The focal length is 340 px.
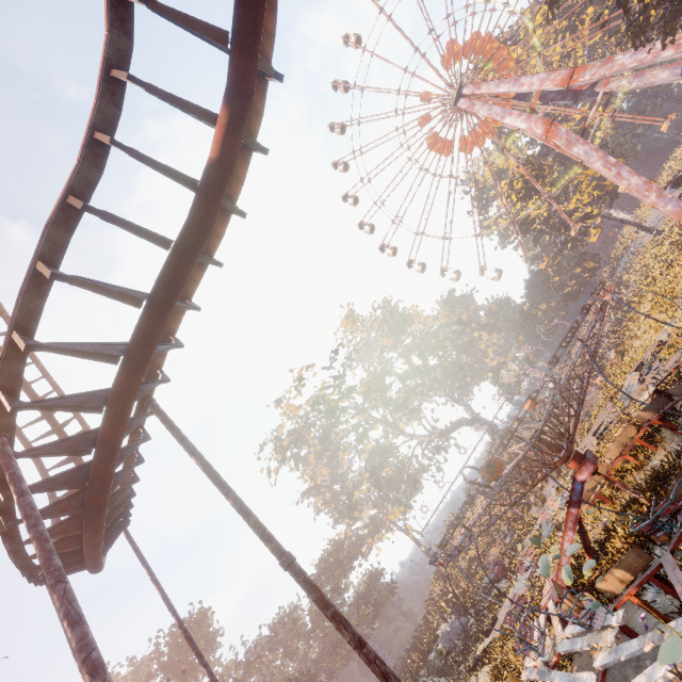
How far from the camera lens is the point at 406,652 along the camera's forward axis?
39312 mm

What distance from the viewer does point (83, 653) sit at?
3.17 m

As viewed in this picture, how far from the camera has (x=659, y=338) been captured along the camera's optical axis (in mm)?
21797

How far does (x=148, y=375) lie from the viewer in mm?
6426

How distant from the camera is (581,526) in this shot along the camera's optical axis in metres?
10.4

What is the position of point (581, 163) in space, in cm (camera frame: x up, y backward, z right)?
(1863, -3581, 2524)

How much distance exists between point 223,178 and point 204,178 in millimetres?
245

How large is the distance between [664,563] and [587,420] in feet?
81.8

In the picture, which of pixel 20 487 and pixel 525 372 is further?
pixel 525 372

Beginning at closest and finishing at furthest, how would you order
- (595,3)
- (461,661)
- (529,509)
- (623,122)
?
(461,661), (529,509), (595,3), (623,122)

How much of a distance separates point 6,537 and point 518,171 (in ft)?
193

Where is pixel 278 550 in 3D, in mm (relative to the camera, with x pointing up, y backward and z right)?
(-2859, -4656, -851)

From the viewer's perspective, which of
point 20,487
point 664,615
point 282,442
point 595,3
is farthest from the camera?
point 595,3

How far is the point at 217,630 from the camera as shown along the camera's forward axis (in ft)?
160

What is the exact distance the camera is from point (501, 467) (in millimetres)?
7523

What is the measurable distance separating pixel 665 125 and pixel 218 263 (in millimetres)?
45311

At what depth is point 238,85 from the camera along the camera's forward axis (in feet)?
13.9

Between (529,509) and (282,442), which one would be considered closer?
(529,509)

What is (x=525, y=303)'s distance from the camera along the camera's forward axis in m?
68.3

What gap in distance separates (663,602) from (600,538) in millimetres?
4271

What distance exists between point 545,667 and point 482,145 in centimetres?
4930

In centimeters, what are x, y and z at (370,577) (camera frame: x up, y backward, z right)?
(-3974, -5741, 493)

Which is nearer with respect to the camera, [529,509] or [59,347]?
[59,347]
